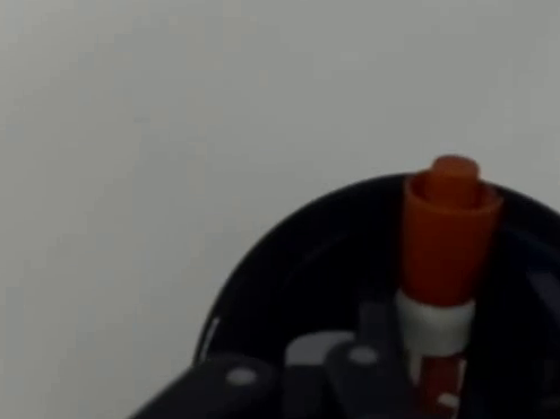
Operator: Now determine: the red-orange marker at <444, 253> or point <140, 140>, which is farther from the camera?
(a) point <140, 140> (b) the red-orange marker at <444, 253>
Robot: a
Operator: Which of point <69, 244> and point <484, 87> is the camera farther from?
(a) point <484, 87> (b) point <69, 244>
Robot: a
Operator: By how much does the camera's distance to point <345, 148> exceed its distance to point <520, 198>?
(a) 213 mm (b) 98 mm
Robot: b
Operator: please estimate depth for point <315, 67>
(a) 431 mm (b) 281 mm
Robot: b
Operator: How far does point <303, 20> lie from the point of view of this shot?
(a) 286 mm (b) 447 mm
Robot: a
